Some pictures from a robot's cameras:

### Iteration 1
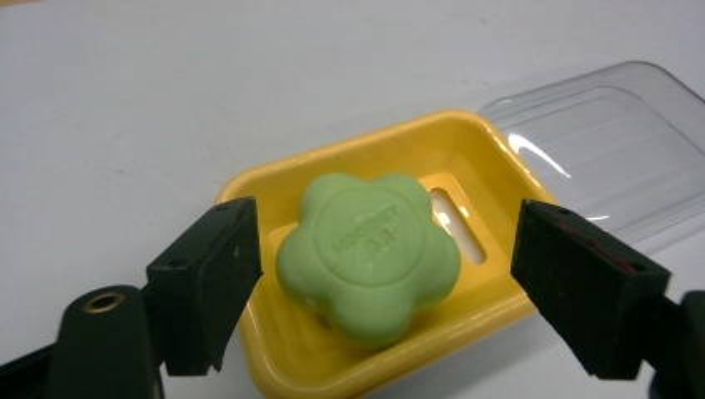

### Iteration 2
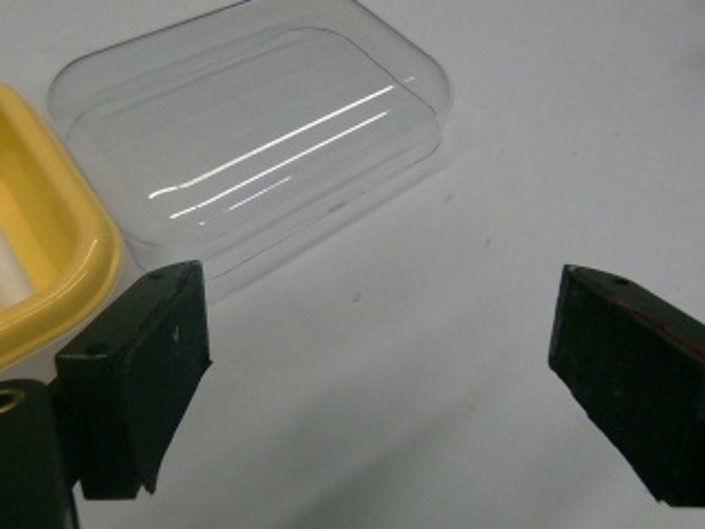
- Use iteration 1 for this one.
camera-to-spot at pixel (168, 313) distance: 6.8 cm
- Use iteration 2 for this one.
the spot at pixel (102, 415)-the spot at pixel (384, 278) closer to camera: the spot at pixel (102, 415)
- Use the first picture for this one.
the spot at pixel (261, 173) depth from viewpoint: 23.4 cm
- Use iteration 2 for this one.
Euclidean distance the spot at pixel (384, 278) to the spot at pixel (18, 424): 20.6 cm
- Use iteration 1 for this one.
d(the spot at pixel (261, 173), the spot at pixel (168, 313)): 17.2 cm
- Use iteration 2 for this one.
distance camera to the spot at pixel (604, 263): 27.3 cm
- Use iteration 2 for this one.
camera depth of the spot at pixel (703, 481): 7.2 cm
